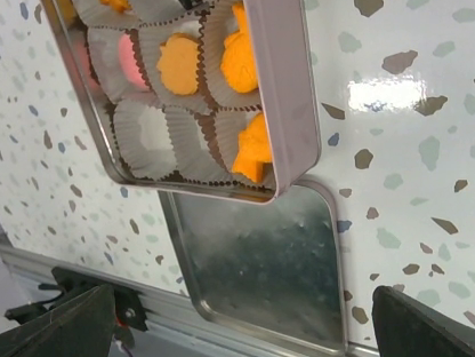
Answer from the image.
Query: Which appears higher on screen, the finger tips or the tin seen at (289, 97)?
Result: The tin seen at (289, 97).
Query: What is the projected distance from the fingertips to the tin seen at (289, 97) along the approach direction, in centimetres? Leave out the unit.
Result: 16.4
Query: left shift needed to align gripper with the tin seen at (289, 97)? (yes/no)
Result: No.
